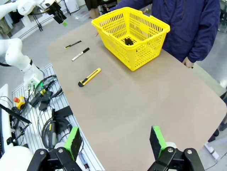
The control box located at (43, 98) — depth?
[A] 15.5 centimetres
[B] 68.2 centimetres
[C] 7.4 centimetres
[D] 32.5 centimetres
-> [B] 68.2 centimetres
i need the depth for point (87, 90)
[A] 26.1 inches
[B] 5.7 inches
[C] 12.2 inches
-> [A] 26.1 inches
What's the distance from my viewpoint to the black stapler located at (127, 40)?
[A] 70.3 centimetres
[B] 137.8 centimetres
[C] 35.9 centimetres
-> [A] 70.3 centimetres
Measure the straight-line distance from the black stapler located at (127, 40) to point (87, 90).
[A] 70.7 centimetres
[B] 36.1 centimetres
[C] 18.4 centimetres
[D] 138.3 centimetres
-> [B] 36.1 centimetres
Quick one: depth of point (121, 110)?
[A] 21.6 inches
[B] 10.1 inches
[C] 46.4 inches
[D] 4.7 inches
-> [A] 21.6 inches
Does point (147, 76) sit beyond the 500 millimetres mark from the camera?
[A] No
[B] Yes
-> [B] Yes
